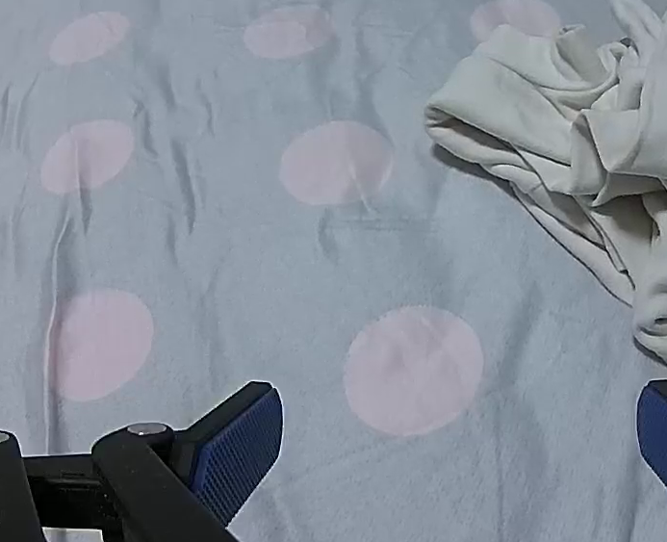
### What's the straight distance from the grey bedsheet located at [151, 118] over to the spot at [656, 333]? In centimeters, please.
About 35.7 cm

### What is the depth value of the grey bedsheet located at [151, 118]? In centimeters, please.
About 48.7 cm

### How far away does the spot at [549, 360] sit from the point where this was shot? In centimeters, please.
About 34.5 cm

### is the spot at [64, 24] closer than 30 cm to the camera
No

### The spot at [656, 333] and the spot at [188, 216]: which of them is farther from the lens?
The spot at [188, 216]

